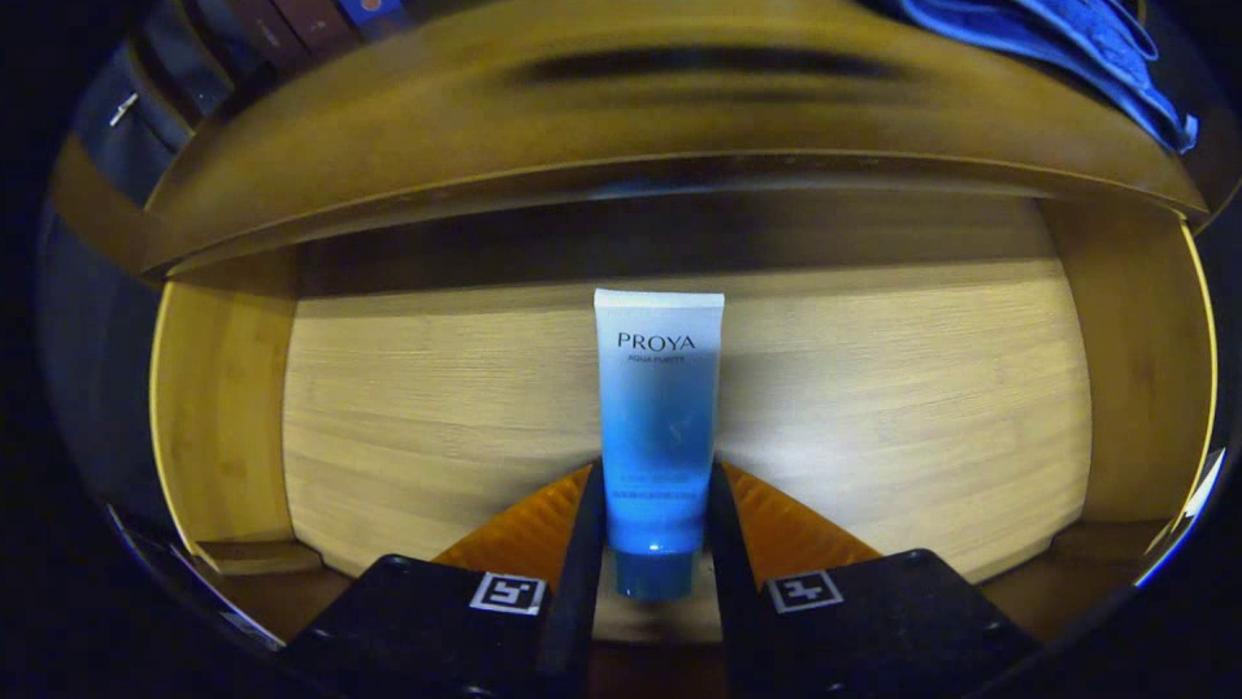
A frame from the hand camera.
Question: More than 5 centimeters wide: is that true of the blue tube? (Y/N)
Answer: N

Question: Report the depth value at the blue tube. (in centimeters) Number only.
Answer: 11.8

